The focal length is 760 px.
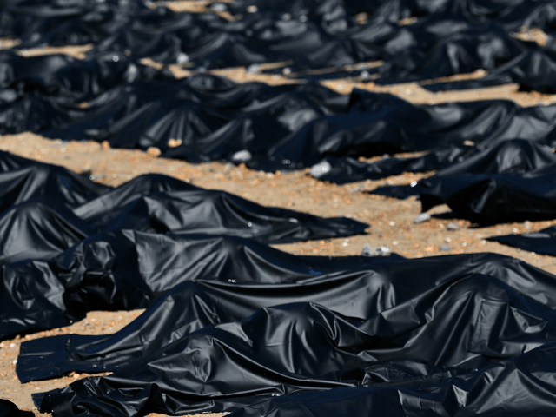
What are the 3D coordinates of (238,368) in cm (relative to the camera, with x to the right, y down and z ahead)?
(-29, 119, 567)

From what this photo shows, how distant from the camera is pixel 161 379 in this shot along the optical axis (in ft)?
18.4

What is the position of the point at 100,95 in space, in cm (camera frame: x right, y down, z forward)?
(-437, -279, 1870)

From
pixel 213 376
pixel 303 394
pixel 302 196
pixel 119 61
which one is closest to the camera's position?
pixel 303 394

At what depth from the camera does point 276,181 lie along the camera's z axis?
12.0 metres

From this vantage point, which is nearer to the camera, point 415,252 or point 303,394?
point 303,394

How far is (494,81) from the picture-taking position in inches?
640

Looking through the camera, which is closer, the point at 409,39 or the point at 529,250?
the point at 529,250

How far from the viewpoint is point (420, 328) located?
5.88 metres

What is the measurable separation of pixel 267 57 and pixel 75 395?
55.4 ft

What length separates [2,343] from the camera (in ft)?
23.6

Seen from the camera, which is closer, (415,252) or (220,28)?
(415,252)

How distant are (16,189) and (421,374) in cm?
718

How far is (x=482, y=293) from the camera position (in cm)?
587

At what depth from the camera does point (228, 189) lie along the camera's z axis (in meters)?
11.8

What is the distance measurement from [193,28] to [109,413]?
20.2 m

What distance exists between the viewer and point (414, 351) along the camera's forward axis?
5809 millimetres

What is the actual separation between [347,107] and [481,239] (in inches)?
248

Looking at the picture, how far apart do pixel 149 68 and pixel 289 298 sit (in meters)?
14.6

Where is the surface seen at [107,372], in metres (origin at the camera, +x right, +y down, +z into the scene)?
(-1.41, 1.35, 6.28)

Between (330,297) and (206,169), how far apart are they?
6.79 meters

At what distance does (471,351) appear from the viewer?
572cm

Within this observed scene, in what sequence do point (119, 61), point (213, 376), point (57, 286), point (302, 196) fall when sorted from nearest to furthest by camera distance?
1. point (213, 376)
2. point (57, 286)
3. point (302, 196)
4. point (119, 61)
